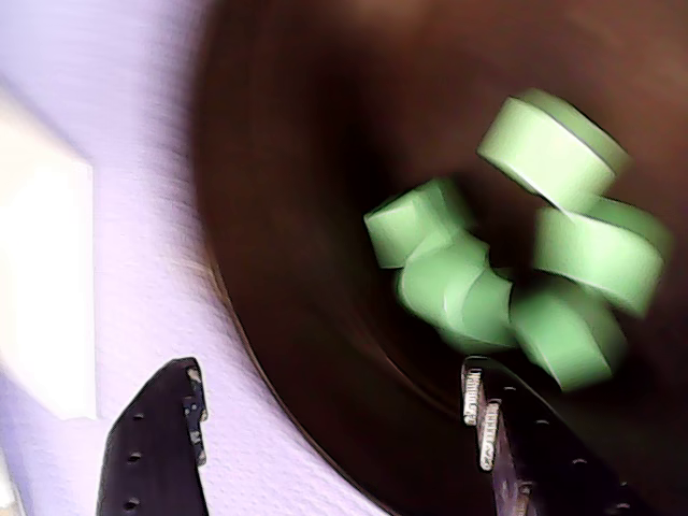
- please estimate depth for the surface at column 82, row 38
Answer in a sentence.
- From where the picture was taken, the surface at column 82, row 38 is about 27.4 cm away.
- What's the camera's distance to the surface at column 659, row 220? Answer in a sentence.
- The camera is separated from the surface at column 659, row 220 by 18.6 cm.
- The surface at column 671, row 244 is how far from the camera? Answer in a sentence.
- From where the picture was taken, the surface at column 671, row 244 is about 18.4 cm away.
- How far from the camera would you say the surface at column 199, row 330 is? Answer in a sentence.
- The camera sees the surface at column 199, row 330 at a depth of 30.1 cm.
